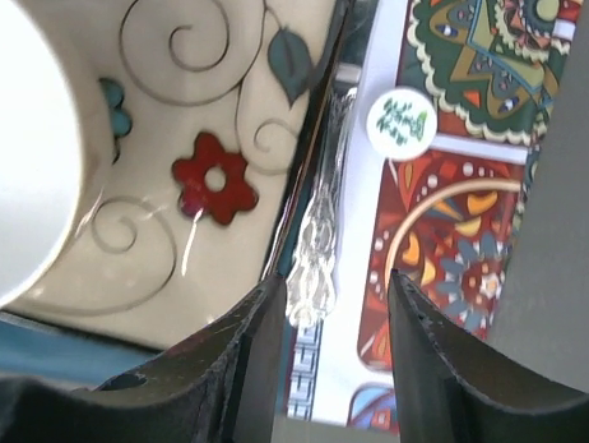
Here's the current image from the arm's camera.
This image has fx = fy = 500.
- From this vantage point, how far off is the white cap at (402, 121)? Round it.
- 0.20 m, roughly.
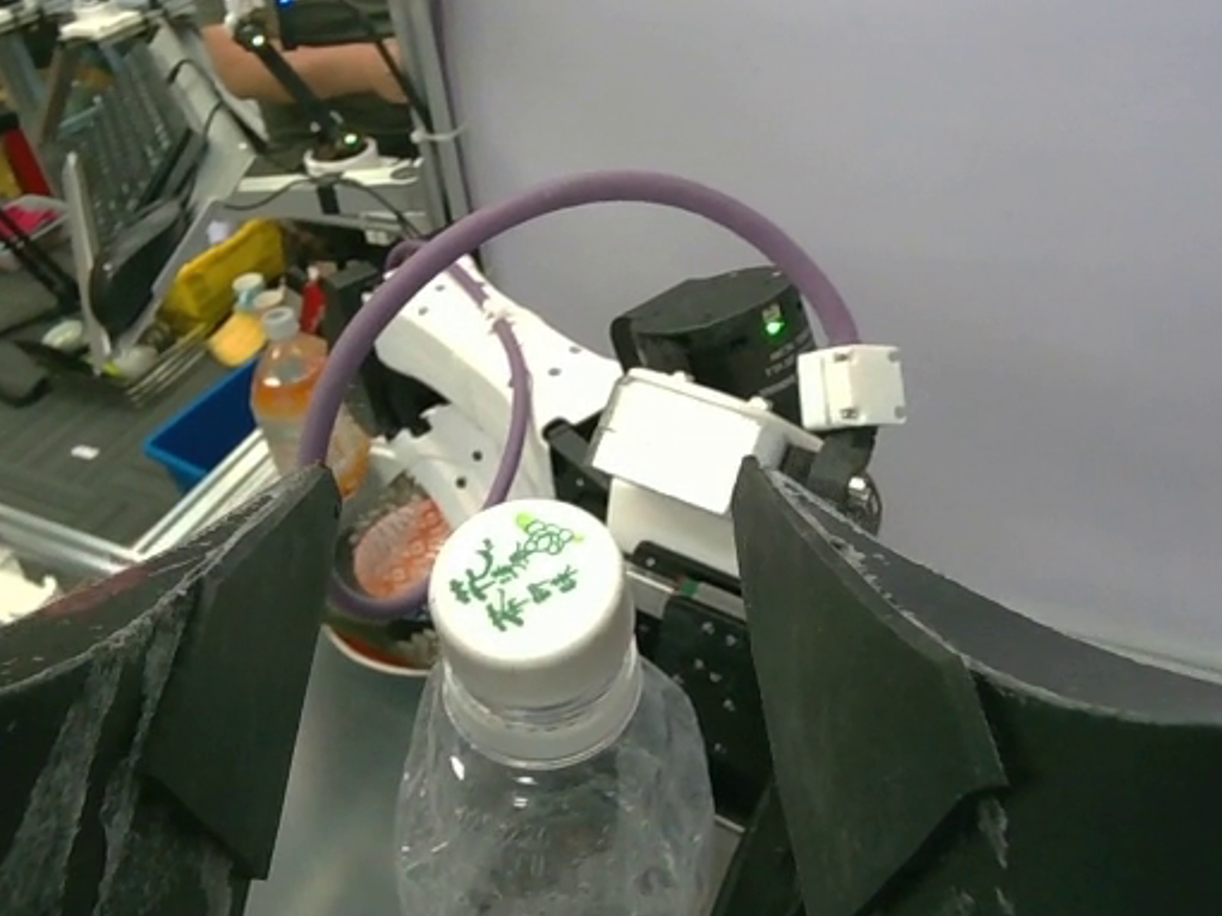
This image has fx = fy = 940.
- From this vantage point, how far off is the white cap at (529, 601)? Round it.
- 0.13 m, roughly.
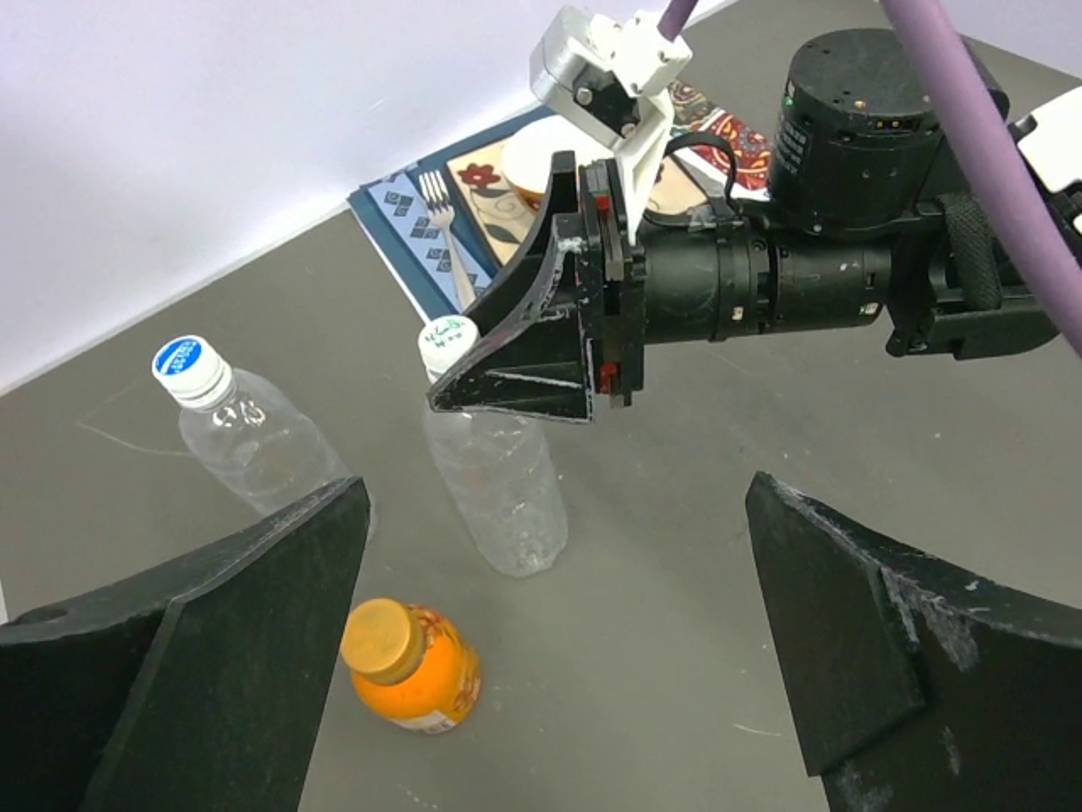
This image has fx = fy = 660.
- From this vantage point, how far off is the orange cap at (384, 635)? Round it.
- 0.34 m, roughly.
